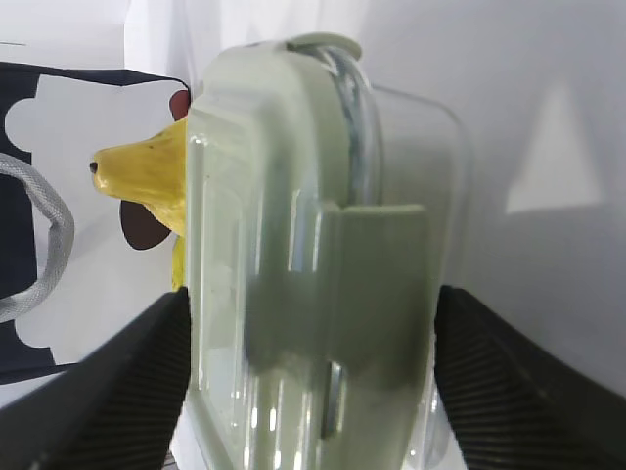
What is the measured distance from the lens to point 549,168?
0.110 meters

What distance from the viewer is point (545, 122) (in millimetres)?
111

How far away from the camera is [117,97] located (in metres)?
0.389

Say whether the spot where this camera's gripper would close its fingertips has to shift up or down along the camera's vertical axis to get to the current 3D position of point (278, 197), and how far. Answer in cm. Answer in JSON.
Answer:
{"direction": "up", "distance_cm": 3.0}

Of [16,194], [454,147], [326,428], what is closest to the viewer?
[326,428]

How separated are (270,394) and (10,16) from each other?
89.4 centimetres

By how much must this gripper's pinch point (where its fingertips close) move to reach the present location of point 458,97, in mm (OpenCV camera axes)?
(41, -59, 13)

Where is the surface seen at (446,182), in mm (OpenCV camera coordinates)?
(38, -10, 140)

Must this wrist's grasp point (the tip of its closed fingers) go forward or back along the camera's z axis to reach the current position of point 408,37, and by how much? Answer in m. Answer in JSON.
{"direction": "forward", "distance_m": 0.030}

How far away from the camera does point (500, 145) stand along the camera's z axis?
4.81 inches

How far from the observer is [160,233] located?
381 mm

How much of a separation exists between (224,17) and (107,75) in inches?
5.48

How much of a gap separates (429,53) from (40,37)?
37.06 inches

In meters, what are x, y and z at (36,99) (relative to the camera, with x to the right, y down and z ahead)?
(-0.206, -0.087, 0.359)

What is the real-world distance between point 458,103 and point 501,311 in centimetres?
5.8

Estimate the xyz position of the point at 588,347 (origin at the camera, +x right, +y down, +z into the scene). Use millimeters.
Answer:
(59, 28, 105)

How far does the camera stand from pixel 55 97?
1.197 ft

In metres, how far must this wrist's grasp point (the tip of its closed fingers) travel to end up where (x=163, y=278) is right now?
0.291

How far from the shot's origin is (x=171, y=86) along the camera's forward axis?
0.408 m

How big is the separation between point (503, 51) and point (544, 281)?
5.7 cm

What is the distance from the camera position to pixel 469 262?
13.5cm

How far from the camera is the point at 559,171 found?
108 mm

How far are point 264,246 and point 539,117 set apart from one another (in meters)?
0.070

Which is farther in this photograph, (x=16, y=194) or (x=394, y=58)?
(x=16, y=194)

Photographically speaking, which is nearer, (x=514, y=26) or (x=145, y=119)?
(x=514, y=26)

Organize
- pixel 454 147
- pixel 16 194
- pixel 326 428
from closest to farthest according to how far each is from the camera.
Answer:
pixel 326 428 < pixel 454 147 < pixel 16 194
